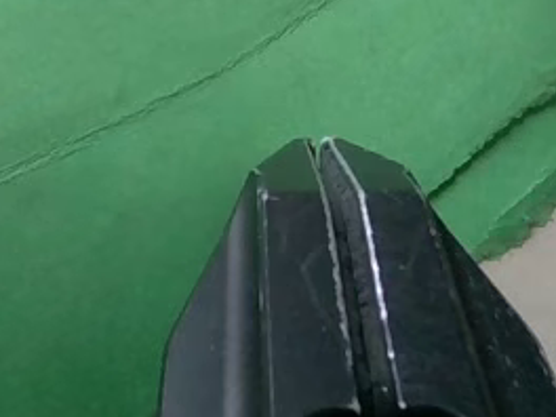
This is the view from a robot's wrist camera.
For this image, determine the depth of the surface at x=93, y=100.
Its depth is about 10.4 cm.

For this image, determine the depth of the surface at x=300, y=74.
Its depth is about 11.0 cm.

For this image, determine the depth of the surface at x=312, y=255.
Its depth is about 6.9 cm.

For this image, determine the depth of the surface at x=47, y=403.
Its depth is about 8.5 cm.

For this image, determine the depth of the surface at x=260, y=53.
Its depth is about 11.0 cm.

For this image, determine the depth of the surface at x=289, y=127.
Its depth is about 10.5 cm.

